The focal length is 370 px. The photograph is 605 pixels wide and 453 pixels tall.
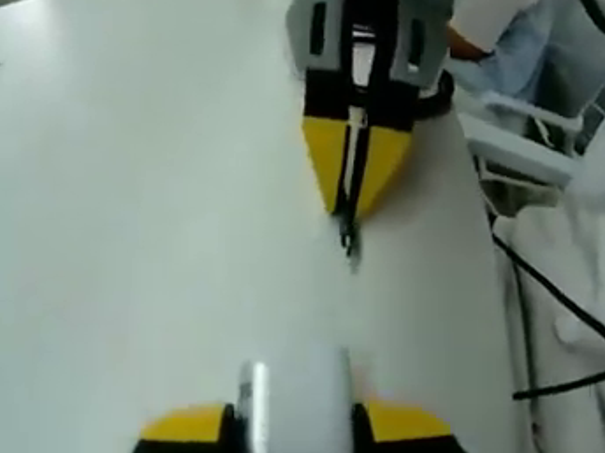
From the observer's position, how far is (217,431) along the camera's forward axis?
0.282 ft

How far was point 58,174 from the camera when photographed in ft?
0.683

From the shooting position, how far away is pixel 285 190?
0.207 m

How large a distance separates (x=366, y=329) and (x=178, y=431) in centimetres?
9.4

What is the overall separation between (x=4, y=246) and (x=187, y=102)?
6.67 inches

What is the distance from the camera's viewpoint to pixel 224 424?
9.2 centimetres

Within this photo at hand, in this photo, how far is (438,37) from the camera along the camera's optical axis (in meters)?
0.155

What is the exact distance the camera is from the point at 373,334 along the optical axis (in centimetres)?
15.3

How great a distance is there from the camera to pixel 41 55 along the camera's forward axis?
1.167 ft

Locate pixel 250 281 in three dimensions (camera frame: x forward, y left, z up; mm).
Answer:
(167, 24, -25)

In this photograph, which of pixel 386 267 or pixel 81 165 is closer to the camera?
pixel 386 267

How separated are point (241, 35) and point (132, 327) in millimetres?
330

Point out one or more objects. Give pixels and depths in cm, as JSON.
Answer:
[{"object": "white charger", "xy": [298, 420], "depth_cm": 9.7}, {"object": "white table", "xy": [36, 253], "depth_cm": 16.7}]

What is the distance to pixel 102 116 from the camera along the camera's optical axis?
252 millimetres

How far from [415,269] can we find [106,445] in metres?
0.161

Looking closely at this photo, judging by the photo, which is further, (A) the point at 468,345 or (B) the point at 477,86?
(B) the point at 477,86

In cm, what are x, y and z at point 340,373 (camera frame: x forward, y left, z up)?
(10.9, -1.2, -4.6)
